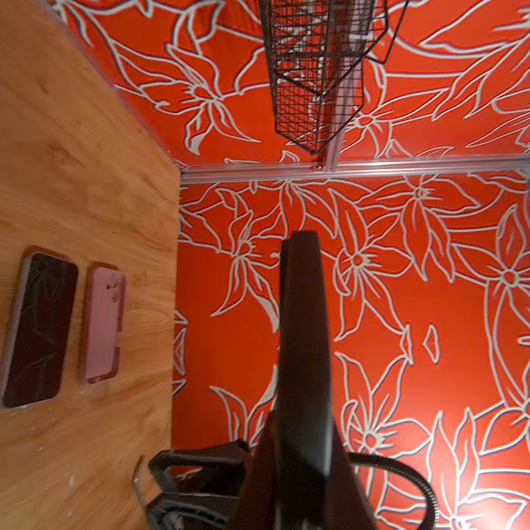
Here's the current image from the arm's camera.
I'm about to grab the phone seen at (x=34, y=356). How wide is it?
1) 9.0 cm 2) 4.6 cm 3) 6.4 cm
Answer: 3
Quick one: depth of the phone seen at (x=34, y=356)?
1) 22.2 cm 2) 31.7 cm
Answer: 2
